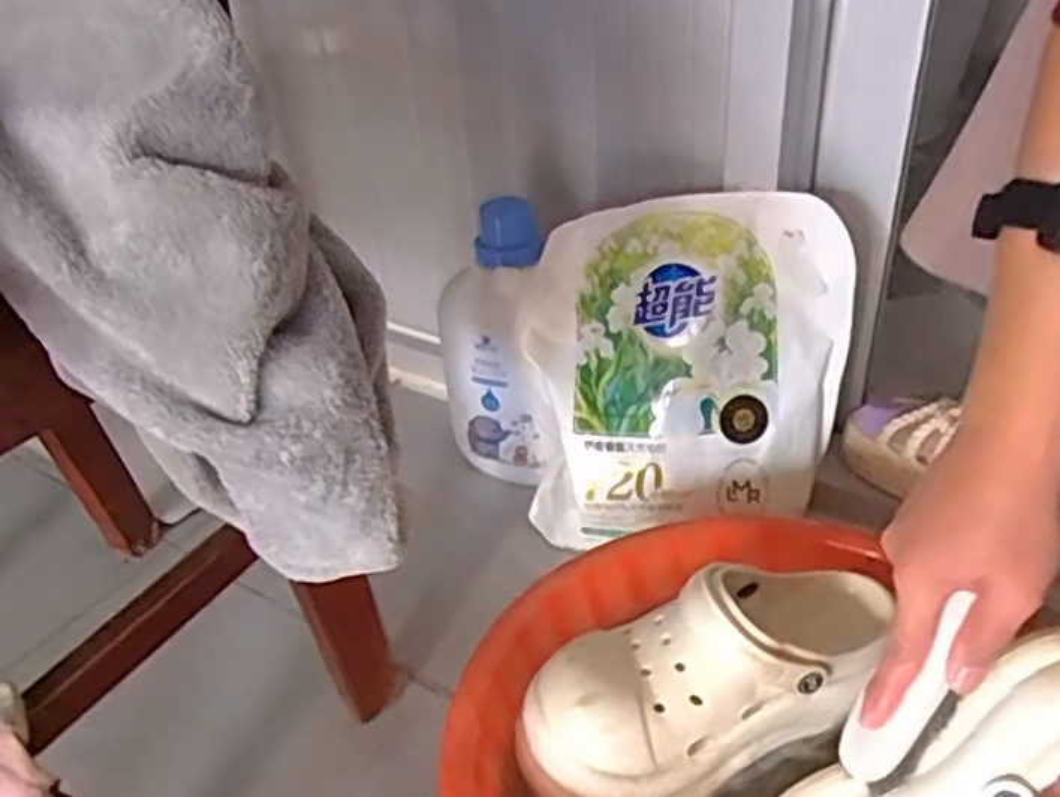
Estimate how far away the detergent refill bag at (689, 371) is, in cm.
75.6
